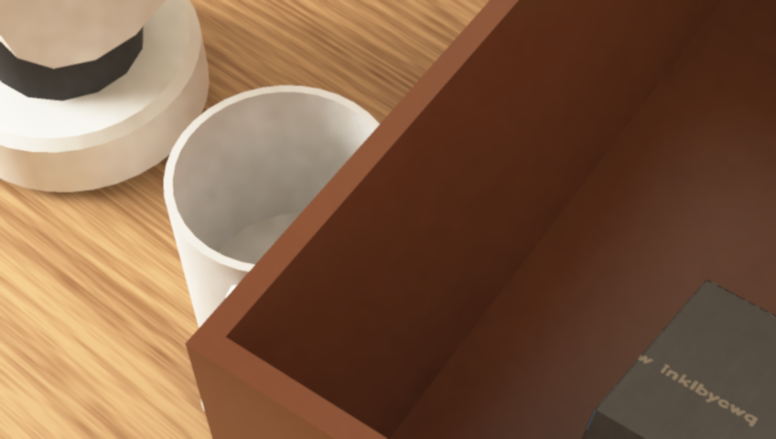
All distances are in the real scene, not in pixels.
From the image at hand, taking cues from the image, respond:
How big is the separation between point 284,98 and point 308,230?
15.5 cm

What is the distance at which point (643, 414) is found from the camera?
39.6cm

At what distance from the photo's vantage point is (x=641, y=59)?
54.7 cm

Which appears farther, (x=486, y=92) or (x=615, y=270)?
(x=615, y=270)

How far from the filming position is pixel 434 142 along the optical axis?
392mm

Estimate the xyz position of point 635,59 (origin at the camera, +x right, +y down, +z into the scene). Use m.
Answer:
(0.098, -0.063, 0.540)

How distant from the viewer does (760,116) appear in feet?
1.91

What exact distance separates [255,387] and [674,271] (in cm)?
25.8

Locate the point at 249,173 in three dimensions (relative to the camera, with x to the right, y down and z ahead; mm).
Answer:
(-53, -18, 527)

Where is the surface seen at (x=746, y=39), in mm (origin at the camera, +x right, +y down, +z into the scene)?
(159, -80, 607)

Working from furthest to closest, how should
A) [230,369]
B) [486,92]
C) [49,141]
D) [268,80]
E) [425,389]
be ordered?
[268,80], [49,141], [425,389], [486,92], [230,369]

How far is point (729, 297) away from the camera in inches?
17.99

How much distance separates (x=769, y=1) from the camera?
2.033 ft

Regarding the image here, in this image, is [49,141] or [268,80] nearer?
[49,141]

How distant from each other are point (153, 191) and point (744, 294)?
0.24 m

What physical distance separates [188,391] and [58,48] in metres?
0.14

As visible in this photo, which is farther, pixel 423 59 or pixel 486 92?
pixel 423 59

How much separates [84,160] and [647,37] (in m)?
0.23

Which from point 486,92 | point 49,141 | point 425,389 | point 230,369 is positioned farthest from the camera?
point 49,141

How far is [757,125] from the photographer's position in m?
0.58

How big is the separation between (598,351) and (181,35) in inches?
8.50

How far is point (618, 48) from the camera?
1.673 ft

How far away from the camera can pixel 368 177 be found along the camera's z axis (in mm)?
362
